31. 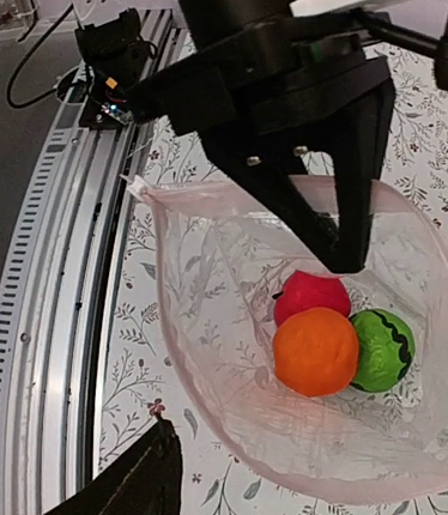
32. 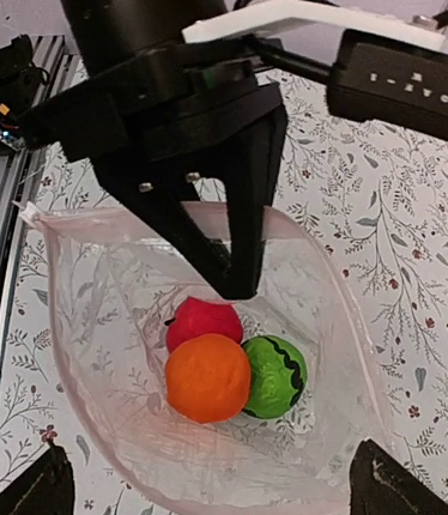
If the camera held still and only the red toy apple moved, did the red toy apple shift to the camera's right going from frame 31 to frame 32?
no
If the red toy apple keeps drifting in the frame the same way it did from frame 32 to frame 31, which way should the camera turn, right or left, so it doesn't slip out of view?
right
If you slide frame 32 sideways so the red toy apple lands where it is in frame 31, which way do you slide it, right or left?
right
